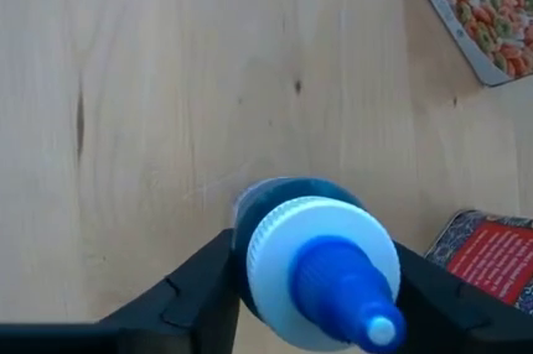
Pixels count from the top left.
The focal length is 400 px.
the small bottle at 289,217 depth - 7.0cm
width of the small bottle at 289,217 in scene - 3.3cm
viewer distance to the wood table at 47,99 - 15.5cm
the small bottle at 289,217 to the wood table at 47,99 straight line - 12.8cm
